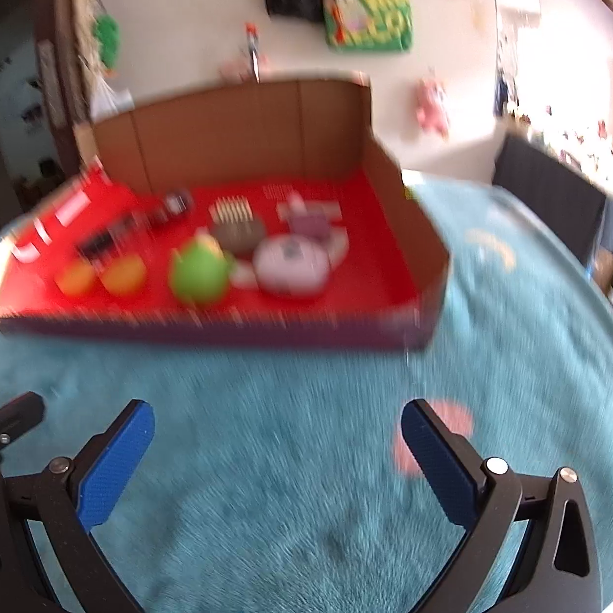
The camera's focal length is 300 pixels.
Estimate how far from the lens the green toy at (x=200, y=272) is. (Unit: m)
0.182
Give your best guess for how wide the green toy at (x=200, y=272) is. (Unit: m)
0.044
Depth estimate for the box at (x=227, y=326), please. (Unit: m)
0.140
